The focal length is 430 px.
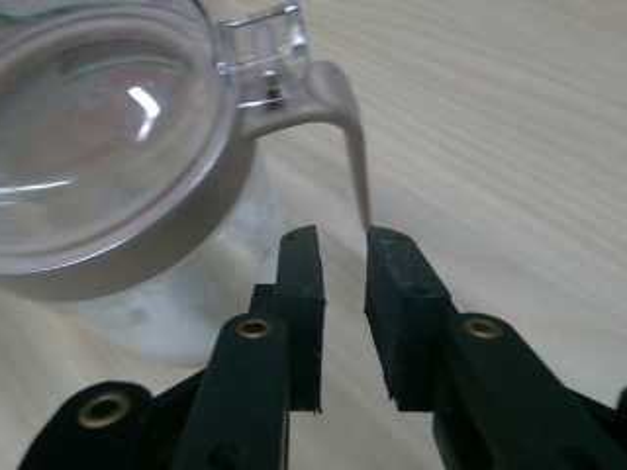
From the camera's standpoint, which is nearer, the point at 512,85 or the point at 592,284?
the point at 592,284

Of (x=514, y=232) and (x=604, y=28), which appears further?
(x=604, y=28)

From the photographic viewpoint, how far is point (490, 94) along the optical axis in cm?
20.5

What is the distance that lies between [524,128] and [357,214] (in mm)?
87

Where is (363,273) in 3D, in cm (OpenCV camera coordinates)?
(2.0, 1.5, 16.8)

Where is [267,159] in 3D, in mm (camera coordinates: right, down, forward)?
(-22, -35, 198)

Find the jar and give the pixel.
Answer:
(67, 126)

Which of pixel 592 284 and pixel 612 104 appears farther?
pixel 612 104

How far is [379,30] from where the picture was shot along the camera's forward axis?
233 millimetres

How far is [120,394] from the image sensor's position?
0.060 meters

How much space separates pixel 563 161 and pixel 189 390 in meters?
0.183

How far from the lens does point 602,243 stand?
0.165 metres

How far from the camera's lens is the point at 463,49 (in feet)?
0.723

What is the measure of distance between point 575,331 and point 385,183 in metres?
0.091

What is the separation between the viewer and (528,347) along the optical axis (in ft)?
0.221

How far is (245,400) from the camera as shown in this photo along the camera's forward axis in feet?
0.180

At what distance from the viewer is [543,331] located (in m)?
0.152

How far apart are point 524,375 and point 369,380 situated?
94 mm
